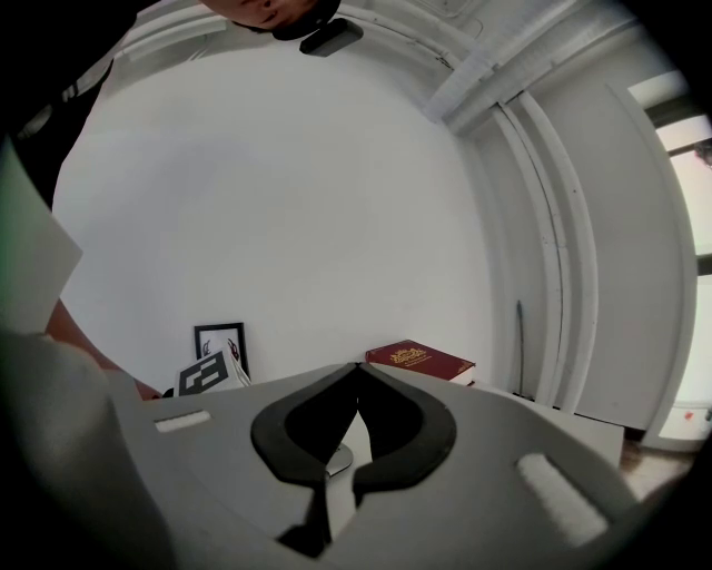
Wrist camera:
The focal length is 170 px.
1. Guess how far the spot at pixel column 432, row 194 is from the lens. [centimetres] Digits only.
68.7
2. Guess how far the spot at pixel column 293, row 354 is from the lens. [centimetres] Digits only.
45.5
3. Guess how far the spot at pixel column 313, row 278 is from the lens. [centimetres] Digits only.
49.1
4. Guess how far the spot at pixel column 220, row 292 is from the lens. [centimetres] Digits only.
39.8
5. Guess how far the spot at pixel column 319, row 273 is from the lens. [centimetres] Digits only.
49.9
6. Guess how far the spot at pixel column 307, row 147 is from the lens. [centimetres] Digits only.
50.1
